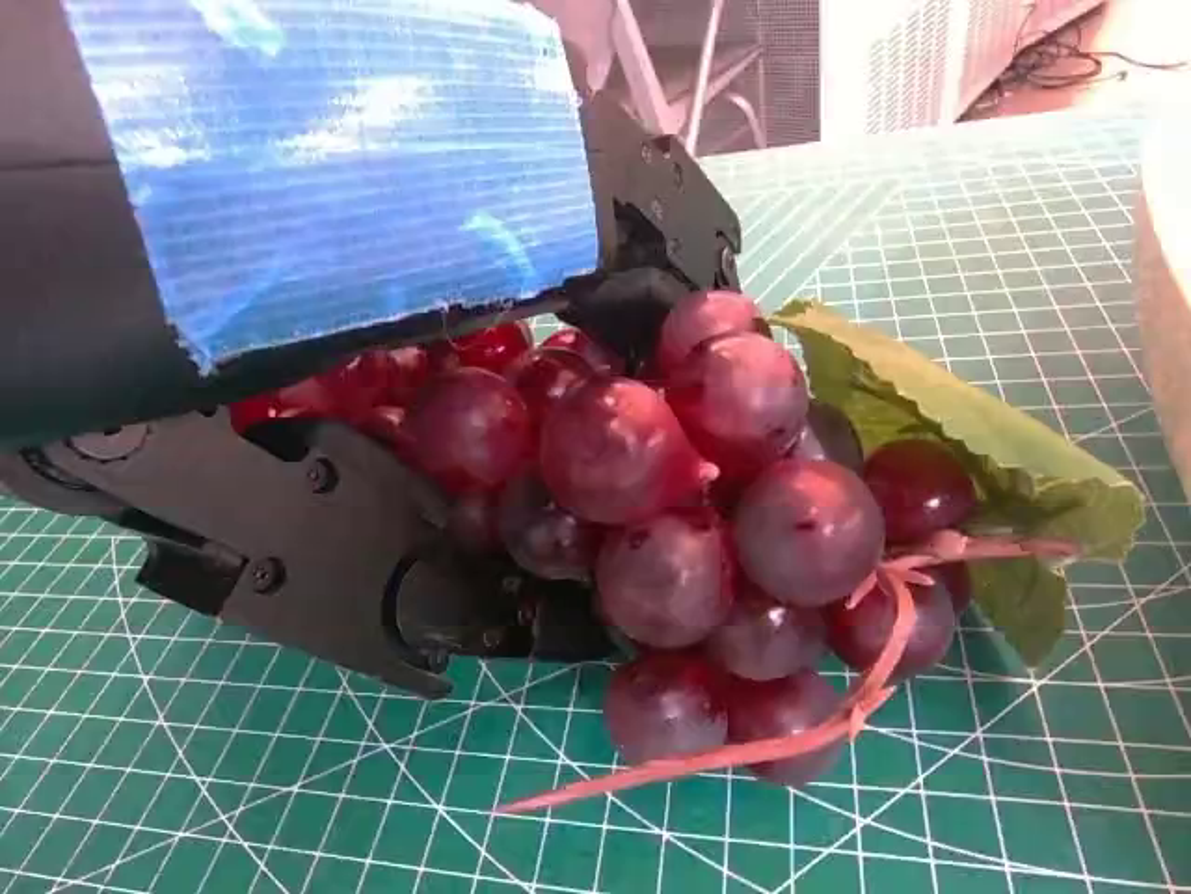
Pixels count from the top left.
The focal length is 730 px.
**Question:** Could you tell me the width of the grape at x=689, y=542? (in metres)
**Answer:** 0.018 m

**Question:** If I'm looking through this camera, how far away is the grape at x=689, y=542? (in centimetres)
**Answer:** 9.1 cm

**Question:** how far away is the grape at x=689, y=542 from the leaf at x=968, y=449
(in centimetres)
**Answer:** 4.2 cm

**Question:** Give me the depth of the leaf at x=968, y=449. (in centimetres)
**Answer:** 10.0 cm

